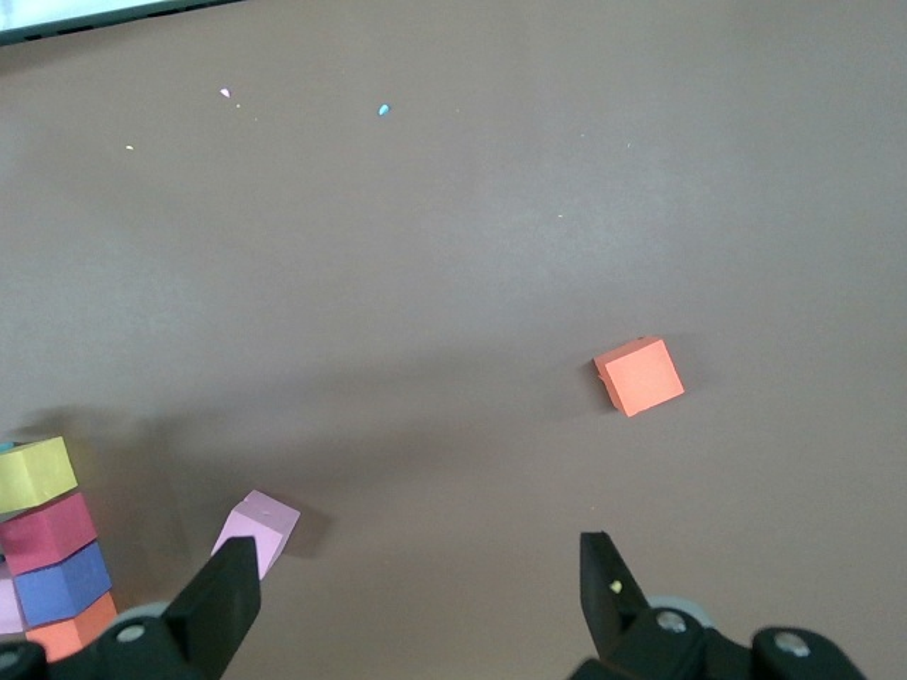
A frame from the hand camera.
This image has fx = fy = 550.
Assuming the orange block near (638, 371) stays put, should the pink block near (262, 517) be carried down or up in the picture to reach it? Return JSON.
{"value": "up"}
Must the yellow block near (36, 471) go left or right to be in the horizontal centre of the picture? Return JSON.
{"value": "right"}
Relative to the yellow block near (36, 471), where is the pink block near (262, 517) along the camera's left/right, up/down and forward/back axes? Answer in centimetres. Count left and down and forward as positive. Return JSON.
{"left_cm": -25.3, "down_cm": 4.9, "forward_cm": -0.5}
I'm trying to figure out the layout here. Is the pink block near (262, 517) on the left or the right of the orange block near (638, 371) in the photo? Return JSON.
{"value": "left"}
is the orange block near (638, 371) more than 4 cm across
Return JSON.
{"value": true}
